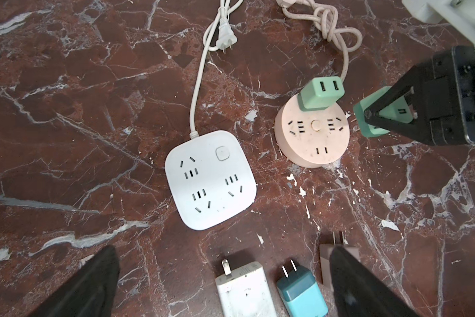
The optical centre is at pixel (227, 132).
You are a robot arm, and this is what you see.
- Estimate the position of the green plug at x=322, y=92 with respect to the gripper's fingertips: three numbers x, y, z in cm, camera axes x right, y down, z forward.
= [11.7, -9.8, 17.9]
